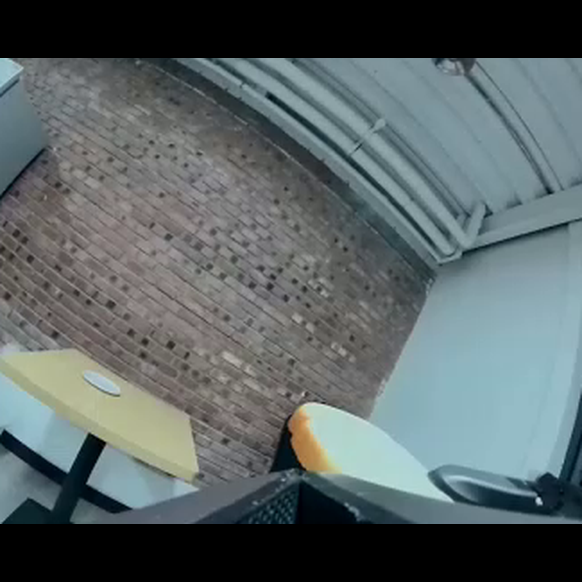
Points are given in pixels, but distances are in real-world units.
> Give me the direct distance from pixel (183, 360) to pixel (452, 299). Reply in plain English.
In the real scene, pixel (183, 360) and pixel (452, 299) are separated by 193 centimetres, point to point.
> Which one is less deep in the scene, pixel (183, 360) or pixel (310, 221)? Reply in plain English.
Looking at pixel (183, 360) and pixel (310, 221), what sits nearer the lens is pixel (183, 360).
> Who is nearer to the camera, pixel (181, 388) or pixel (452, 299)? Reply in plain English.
Of pixel (181, 388) and pixel (452, 299), nearest the camera position is pixel (181, 388).
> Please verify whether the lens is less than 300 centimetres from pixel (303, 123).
yes
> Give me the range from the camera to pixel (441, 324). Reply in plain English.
From where the picture was taken, pixel (441, 324) is about 182 centimetres away.
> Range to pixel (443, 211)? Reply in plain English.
Along the camera's viewing axis, pixel (443, 211) is 168 centimetres out.
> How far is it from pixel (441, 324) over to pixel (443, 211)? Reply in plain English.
In the real scene, pixel (441, 324) and pixel (443, 211) are separated by 80 centimetres, point to point.
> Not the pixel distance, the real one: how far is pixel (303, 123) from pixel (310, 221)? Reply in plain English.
In the real scene, pixel (303, 123) and pixel (310, 221) are separated by 71 centimetres, point to point.
